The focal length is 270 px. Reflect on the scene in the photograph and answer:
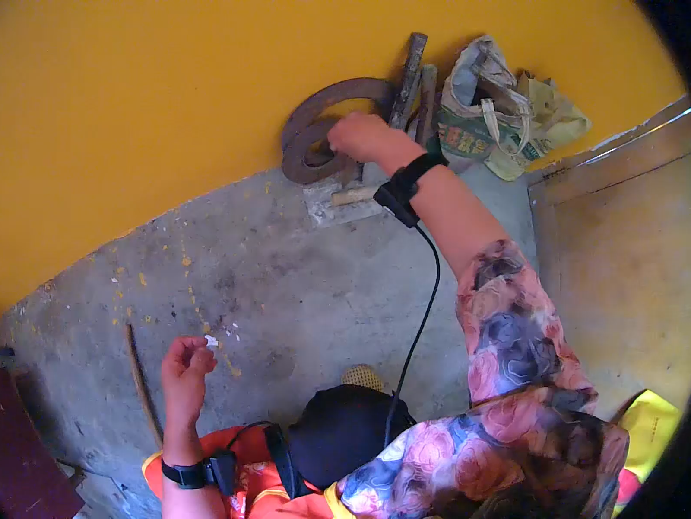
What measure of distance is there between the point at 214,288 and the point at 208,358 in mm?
254

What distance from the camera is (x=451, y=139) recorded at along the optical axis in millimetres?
508

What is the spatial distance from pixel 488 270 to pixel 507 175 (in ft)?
2.26

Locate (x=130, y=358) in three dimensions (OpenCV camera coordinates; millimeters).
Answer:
(-506, 250, 449)

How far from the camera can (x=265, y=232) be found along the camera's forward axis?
22.13 inches

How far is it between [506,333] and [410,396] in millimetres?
551

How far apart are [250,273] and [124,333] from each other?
369 millimetres

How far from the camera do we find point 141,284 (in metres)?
0.48

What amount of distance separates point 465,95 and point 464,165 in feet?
0.62

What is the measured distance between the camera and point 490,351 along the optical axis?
18.3cm

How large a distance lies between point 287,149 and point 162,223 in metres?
0.34

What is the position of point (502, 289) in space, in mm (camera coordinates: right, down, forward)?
(138, 27, 203)

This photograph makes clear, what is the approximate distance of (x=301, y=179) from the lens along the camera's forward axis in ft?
1.79

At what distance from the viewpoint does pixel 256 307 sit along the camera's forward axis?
0.55 m

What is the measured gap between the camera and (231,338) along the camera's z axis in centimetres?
52.9

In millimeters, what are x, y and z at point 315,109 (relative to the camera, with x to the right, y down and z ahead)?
(-44, -251, 393)

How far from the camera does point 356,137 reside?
0.34 meters

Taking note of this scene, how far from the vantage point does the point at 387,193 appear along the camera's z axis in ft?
1.15
